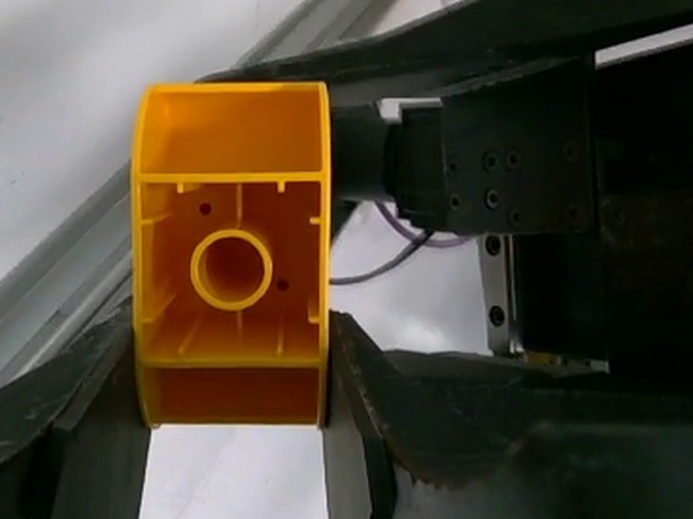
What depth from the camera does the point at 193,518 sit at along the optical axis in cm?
48.1

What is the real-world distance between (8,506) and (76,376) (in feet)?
0.125

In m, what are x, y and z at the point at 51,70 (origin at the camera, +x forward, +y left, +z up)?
(0.340, 0.141, 0.091)

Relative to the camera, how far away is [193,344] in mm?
125

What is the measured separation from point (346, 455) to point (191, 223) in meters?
0.053

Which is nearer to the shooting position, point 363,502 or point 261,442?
point 363,502

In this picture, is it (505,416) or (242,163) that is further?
(505,416)

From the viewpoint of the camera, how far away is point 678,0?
141mm

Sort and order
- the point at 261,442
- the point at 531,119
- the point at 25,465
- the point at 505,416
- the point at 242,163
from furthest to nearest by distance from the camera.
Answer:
the point at 261,442, the point at 531,119, the point at 505,416, the point at 242,163, the point at 25,465

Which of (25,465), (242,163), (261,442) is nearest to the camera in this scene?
(25,465)

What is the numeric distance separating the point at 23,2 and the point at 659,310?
29.4 cm

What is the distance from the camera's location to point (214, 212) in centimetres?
12.9

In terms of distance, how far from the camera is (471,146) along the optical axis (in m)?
0.207

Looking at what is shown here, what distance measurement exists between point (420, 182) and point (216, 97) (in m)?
0.109

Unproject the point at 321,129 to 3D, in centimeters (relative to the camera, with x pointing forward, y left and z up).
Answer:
(12.8, 0.4, 2.3)

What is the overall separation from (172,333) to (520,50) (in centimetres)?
9.2

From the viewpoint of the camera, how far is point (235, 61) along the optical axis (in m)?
0.474

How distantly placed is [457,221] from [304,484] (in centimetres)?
45.3

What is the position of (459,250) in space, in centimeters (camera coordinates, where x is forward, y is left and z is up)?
(91.3, -13.4, 1.2)

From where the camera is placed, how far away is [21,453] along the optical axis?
0.231 ft

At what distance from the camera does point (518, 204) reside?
0.196m

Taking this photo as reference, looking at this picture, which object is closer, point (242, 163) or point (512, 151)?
point (242, 163)

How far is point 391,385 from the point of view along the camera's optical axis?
100 mm
